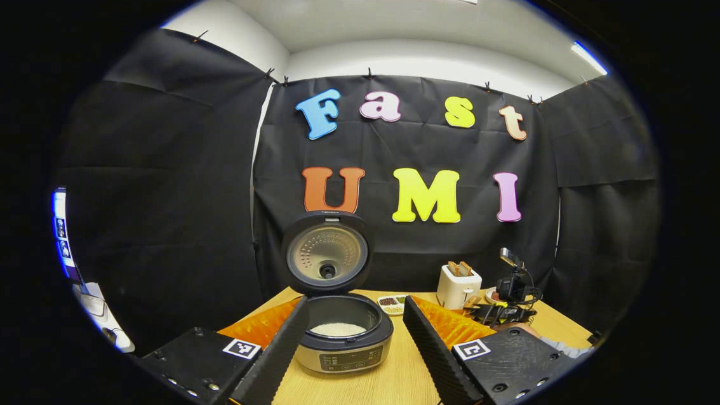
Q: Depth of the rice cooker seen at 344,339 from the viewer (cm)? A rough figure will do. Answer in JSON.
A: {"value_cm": 28}
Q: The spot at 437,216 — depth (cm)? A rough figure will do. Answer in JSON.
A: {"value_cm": 88}
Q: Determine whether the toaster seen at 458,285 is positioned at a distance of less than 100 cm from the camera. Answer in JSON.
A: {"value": true}
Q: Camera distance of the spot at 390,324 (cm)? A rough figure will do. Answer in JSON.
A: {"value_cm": 34}
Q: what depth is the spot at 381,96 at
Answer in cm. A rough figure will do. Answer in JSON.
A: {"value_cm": 94}
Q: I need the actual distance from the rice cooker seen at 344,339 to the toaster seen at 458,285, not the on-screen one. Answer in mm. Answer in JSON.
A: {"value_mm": 420}
